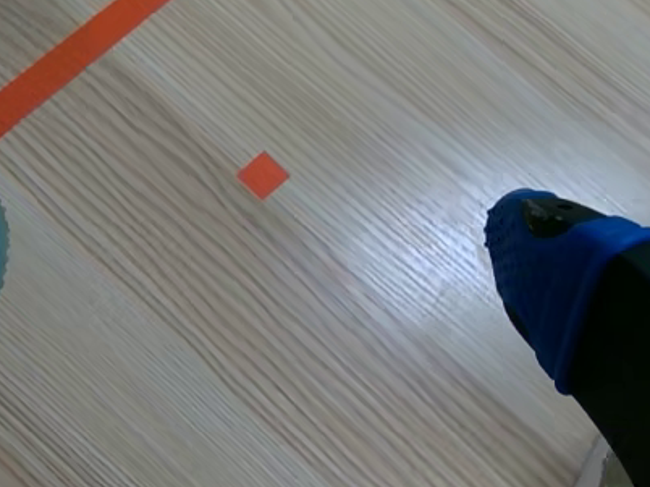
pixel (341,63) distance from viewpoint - 0.350 meters
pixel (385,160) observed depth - 0.339 meters
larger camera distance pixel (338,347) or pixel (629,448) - pixel (338,347)
